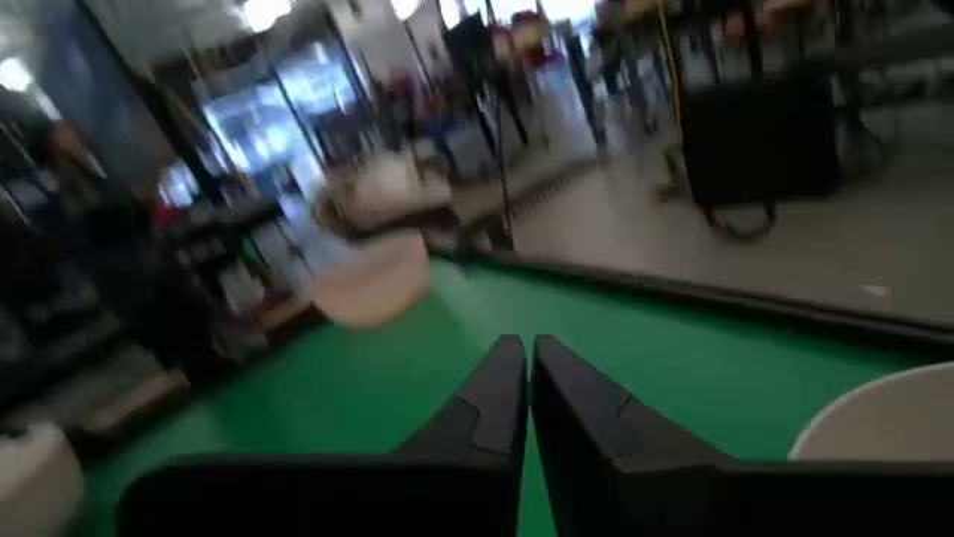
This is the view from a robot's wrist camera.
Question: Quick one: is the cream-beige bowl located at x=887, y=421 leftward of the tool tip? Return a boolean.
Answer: false

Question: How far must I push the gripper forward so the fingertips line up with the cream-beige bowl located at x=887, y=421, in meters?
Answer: 0.077

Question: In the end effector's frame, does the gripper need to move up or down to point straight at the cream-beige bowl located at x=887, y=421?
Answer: down

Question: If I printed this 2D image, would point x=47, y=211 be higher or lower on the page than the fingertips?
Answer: higher

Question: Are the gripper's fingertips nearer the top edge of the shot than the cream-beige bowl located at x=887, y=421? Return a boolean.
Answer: true

